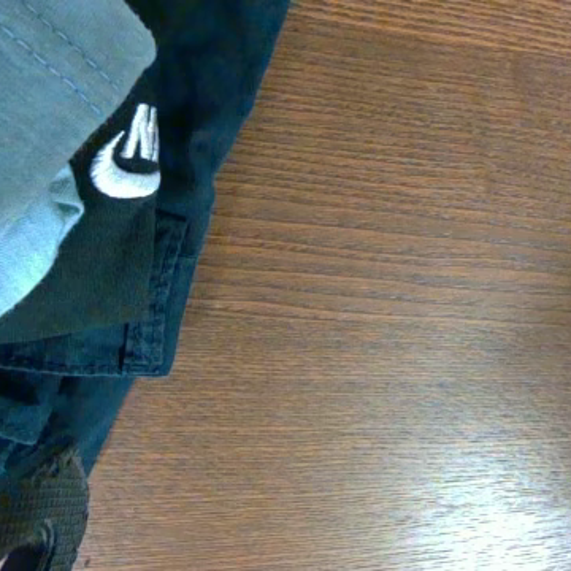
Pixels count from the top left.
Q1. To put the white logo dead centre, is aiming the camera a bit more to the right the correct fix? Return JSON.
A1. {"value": "no"}

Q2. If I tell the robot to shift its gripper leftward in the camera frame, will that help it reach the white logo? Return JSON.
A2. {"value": "yes"}

